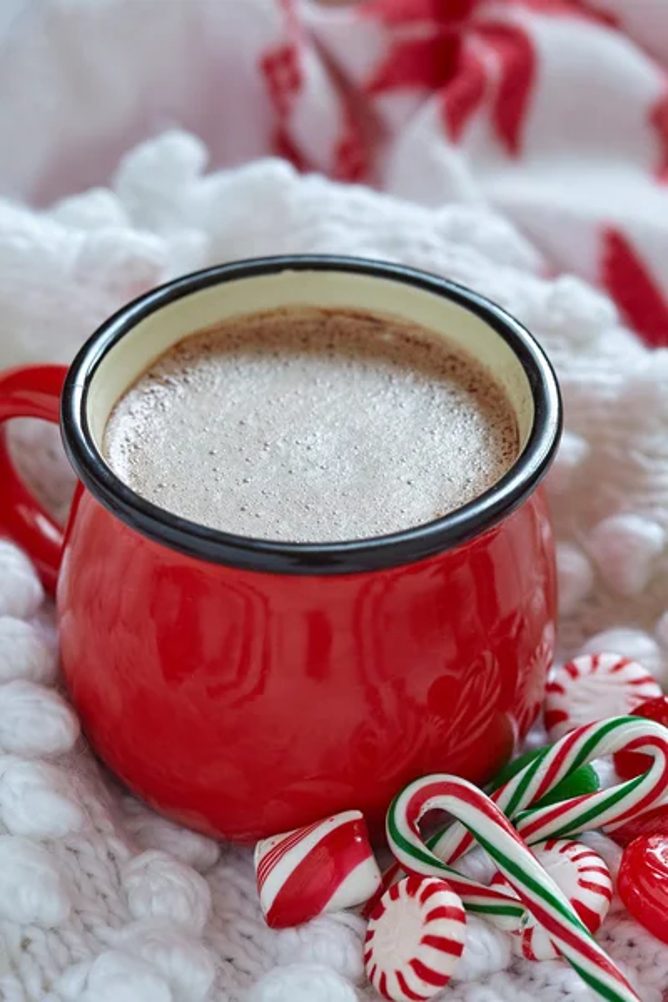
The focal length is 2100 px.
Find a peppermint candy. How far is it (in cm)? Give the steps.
Position in the image: (316, 870)
Edges: (261, 899), (368, 844)
Apparent size = sqrt((368 - 261)^2 + (899 - 844)^2) = 120 px
Actual size ≈ 2.1 cm
Depth = focal length * actual size / apparent size = 2100 * 2.1 / 120 = 36.8 cm
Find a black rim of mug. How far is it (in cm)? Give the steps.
Position in the image: (313, 553)
Edges: (62, 433), (556, 440)
Apparent size = sqrt((556 - 62)^2 + (440 - 433)^2) = 494 px
Actual size ≈ 8.4 cm
Depth = focal length * actual size / apparent size = 2100 * 8.4 / 494 = 35.7 cm
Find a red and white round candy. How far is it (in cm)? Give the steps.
Position in the image: (575, 887)
Edges: (523, 956), (592, 849)
Apparent size = sqrt((592 - 523)^2 + (956 - 849)^2) = 127 px
Actual size ≈ 2.3 cm
Depth = focal length * actual size / apparent size = 2100 * 2.3 / 127 = 38.0 cm
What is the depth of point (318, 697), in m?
0.364
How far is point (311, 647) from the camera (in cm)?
36.0
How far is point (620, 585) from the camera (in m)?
0.443
